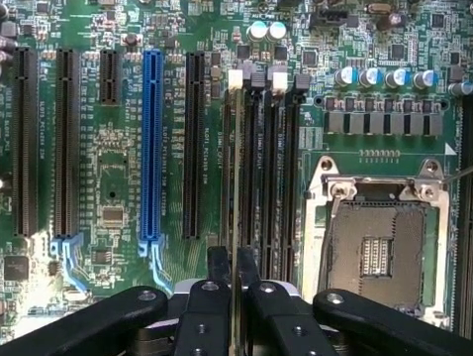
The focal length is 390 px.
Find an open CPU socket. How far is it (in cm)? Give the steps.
Position in the image: (375, 247)
Edges: (303, 238), (446, 242)
Span in the image = sqrt((446 - 303)^2 + (242 - 238)^2) = 143 px
Actual span ≈ 7.7 cm
Depth = focal length * actual span / span in the image = 390 * 7.7 / 143 = 21.0 cm
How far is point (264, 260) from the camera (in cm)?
19.5
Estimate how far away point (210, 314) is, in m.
0.095
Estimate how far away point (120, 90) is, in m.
0.189
